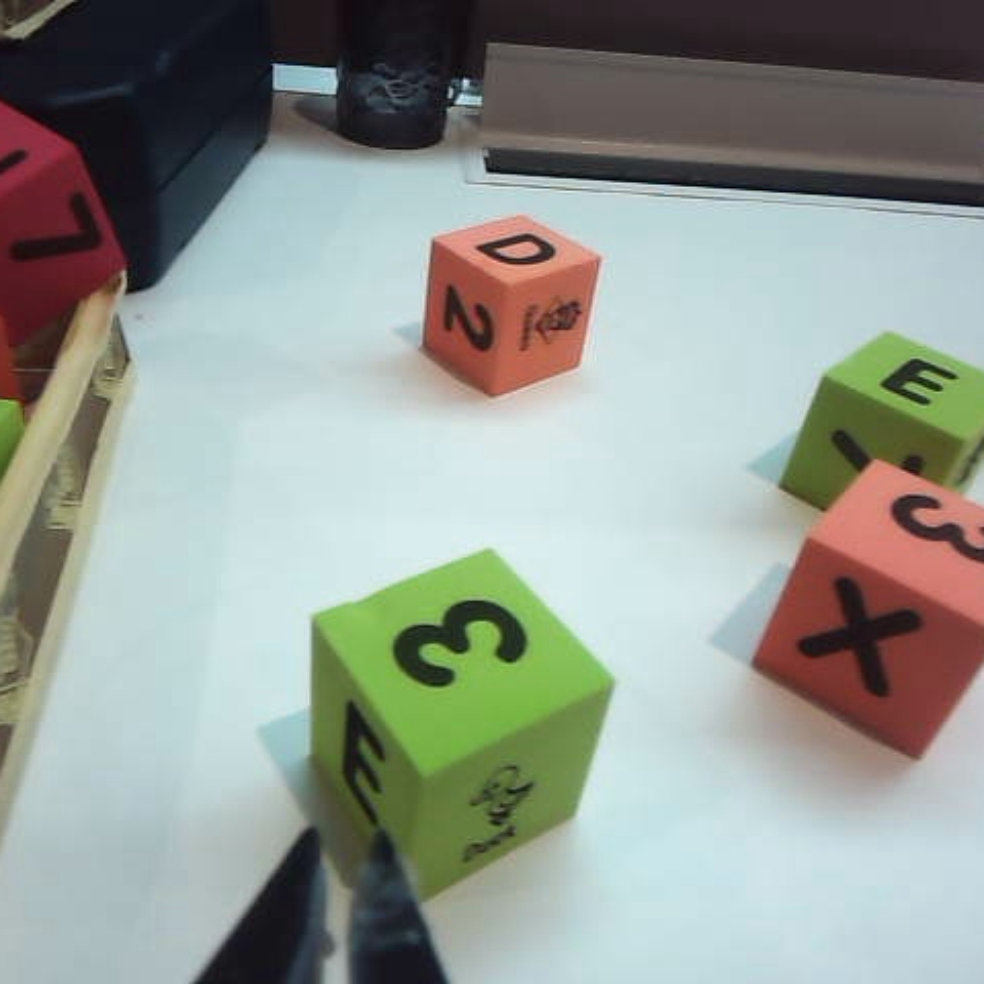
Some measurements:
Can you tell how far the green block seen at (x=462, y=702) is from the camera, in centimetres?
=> Around 19.5 centimetres
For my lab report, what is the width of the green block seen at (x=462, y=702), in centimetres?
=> Around 7.1 centimetres
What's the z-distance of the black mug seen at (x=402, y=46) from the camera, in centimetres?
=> Around 58.4 centimetres
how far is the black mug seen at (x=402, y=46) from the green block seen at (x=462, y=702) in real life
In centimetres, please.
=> Around 50.7 centimetres
